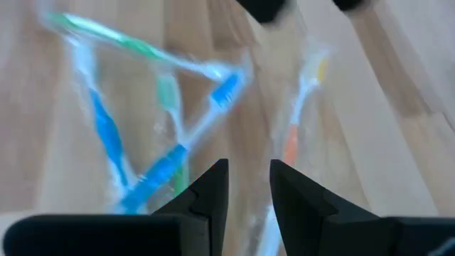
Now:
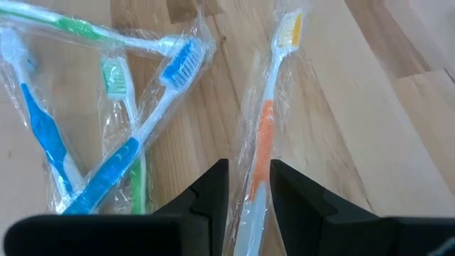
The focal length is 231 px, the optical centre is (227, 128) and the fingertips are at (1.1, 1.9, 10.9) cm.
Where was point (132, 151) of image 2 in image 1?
[179, 156]
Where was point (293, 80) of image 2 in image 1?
[315, 111]
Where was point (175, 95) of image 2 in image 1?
[220, 114]
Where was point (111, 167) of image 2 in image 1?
[161, 167]
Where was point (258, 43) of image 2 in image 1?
[287, 75]
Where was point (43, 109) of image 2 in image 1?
[107, 112]
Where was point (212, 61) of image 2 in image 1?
[249, 88]
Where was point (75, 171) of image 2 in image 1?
[130, 167]
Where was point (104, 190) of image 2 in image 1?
[153, 186]
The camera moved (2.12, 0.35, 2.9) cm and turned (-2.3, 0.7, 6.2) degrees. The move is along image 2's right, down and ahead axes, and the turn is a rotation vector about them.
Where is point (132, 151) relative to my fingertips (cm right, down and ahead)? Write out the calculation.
Same point in image 1: (179, 156)
Lens distortion: small
With the camera's turn undone = (179, 156) rotated by (2.3, -0.7, -6.2) degrees = (179, 152)
Parallax in x = 179 - 132 = 47 px
Pixels from centre = 179 - 227 = -48 px
Depth = (focal length * move right - pixels from centre * move ahead) / parallax = (231 * 2.12 - (-48) * 2.9) / 47 = (489.72 - (-139.2)) / 47 = 628.92 / 47 = 13.4 cm
Right of the camera = (x - centre x) * depth / focal length = (132 - 227) * 13.4 / 231 = -5.5 cm
Down from the camera = (y - centre y) * depth / focal length = (151 - 128) * 13.4 / 231 = 1.3 cm
Offset = (right, down, depth) - fingertips = (-5.5, 1.3, 13.4) - (1.1, 1.9, 10.9) = (-6.6, -0.6, 2.5) cm
Is that point where the fingertips would close? no
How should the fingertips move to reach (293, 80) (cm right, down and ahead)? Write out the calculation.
Same point in image 1: (315, 111)
Lens distortion: small
With the camera's turn undone = (315, 111) rotated by (2.3, -0.7, -6.2) degrees = (309, 92)
Parallax in x = 309 - 293 = 16 px
Pixels from centre = 309 - 227 = 82 px
Depth = (focal length * move right - pixels from centre * move ahead) / parallax = (231 * 2.12 - 82 * 2.9) / 16 = (489.72 - 237.8) / 16 = 251.92 / 16 = 15.7 cm
Right of the camera = (x - centre x) * depth / focal length = (293 - 227) * 15.7 / 231 = 4.5 cm
Down from the camera = (y - centre y) * depth / focal length = (80 - 128) * 15.7 / 231 = -3.3 cm
Offset = (right, down, depth) - fingertips = (4.5, -3.3, 15.7) - (1.1, 1.9, 10.9) = (3.4, -5.2, 4.8) cm
Is that point where the fingertips would close? no
